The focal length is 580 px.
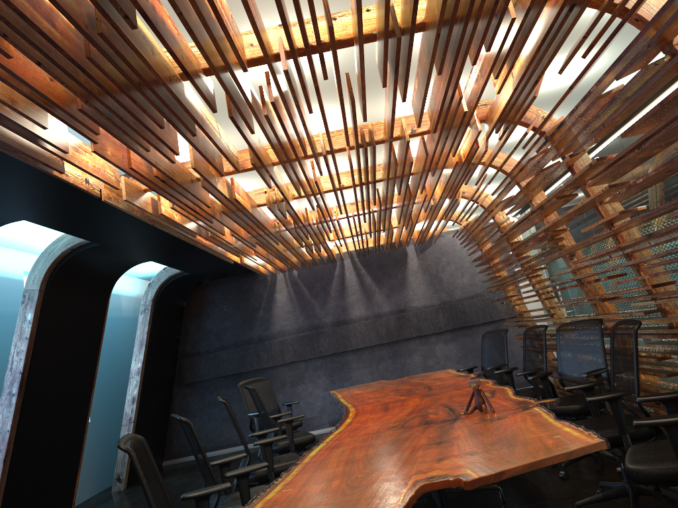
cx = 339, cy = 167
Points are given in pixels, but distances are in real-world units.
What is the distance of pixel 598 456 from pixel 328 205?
381 centimetres

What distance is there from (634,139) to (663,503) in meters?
3.45

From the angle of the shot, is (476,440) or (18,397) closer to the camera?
(476,440)

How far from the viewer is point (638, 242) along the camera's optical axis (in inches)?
164

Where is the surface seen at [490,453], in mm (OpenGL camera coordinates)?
(757, -1428, -2891)

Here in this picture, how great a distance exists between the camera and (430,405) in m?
5.03

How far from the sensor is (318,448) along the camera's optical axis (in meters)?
4.01

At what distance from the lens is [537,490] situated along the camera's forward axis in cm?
483

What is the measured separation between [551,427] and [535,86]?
218cm

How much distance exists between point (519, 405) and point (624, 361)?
0.89 meters

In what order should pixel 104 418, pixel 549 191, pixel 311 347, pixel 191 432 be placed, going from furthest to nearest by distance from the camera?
pixel 311 347 > pixel 104 418 > pixel 549 191 > pixel 191 432

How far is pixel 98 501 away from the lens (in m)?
8.25

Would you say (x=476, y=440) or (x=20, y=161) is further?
(x=20, y=161)

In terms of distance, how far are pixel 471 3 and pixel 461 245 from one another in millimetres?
8761

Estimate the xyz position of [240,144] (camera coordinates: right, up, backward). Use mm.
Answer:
(-1004, 228, -5888)

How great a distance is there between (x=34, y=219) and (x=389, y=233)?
19.1 feet

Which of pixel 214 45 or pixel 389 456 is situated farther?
pixel 389 456

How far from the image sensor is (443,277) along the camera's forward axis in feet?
36.0

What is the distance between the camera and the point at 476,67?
13.0 ft

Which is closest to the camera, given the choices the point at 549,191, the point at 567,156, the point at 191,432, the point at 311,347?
the point at 191,432

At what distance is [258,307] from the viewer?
11018 mm

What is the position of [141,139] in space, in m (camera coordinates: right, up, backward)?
(-1.27, 0.18, -3.72)

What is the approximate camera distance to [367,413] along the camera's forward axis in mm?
5349
